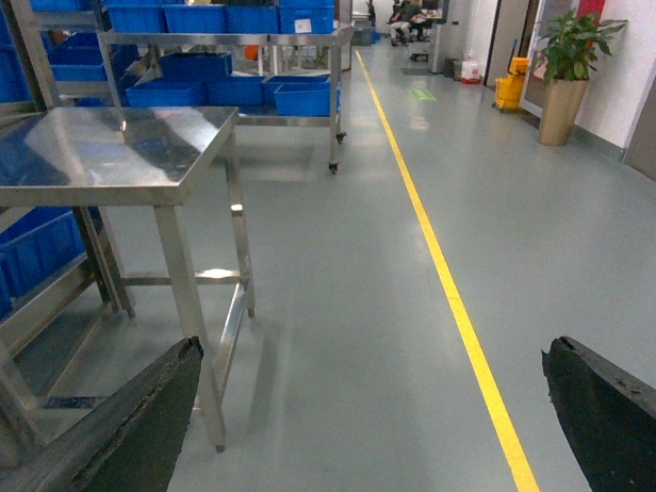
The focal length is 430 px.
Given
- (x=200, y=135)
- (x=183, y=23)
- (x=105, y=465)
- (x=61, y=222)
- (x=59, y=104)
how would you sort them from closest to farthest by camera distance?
1. (x=105, y=465)
2. (x=200, y=135)
3. (x=59, y=104)
4. (x=61, y=222)
5. (x=183, y=23)

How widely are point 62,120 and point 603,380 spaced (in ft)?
4.485

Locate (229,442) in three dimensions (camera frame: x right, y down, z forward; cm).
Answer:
(-27.5, 55.1, 118.8)

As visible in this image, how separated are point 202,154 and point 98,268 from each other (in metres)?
0.884

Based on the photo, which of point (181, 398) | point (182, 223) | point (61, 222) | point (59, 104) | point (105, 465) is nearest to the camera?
point (105, 465)

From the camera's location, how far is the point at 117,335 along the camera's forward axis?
156.9 cm

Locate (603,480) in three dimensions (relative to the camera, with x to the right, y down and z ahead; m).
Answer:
(0.054, 0.046, 0.082)

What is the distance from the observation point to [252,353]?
58.85 inches

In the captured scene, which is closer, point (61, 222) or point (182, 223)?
point (182, 223)

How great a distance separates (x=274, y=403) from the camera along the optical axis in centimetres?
130.7

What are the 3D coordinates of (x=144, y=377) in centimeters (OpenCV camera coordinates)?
(-3.6, 2.6, 8.4)

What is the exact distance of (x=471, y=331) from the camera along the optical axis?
1597mm

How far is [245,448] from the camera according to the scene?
1.171m

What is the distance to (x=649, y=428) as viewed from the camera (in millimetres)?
72

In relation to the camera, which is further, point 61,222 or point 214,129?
point 61,222

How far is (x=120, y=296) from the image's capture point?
159.1 cm

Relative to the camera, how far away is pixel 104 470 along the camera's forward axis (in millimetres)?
64

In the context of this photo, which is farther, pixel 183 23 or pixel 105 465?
pixel 183 23

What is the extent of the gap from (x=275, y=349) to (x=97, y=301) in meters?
0.793

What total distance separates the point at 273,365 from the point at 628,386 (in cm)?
143.4

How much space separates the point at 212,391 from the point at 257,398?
313 millimetres

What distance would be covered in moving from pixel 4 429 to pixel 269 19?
2.551 metres

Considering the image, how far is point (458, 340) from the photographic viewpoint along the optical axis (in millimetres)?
1554
